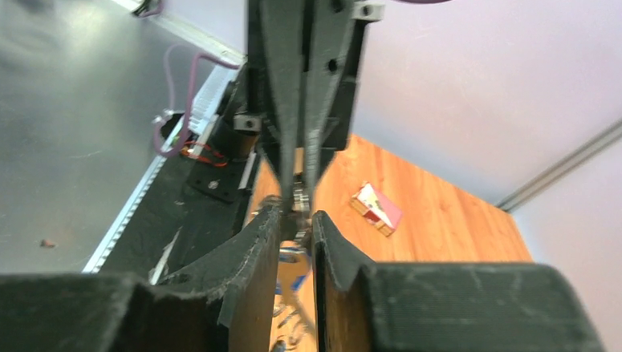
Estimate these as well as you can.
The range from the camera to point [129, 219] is 15.3 inches.
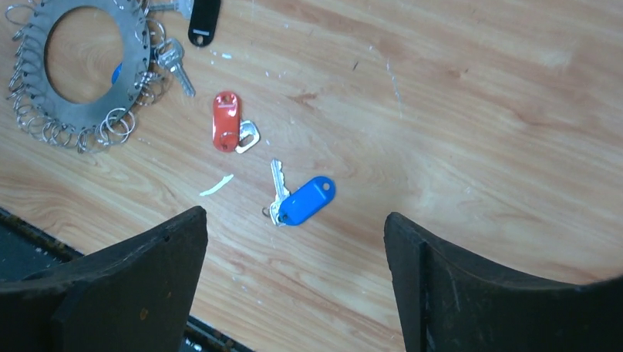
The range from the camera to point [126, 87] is 10.9 inches.
